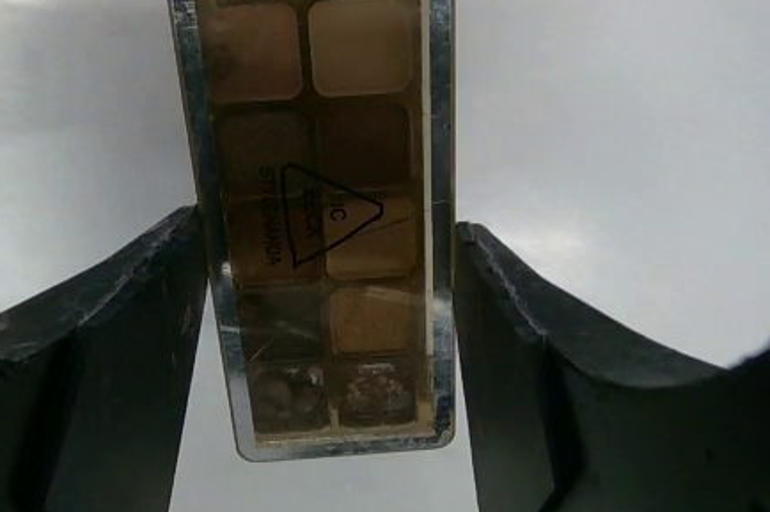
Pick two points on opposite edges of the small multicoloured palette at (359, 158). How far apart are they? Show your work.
Physical size ≈ 4.9 cm
Edges: (195, 168), (451, 153)
Size in the image = √((451 − 195)² + (168 − 153)²) = 256 px
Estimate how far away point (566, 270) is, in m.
0.234
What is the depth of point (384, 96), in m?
0.129
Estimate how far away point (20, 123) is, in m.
0.168
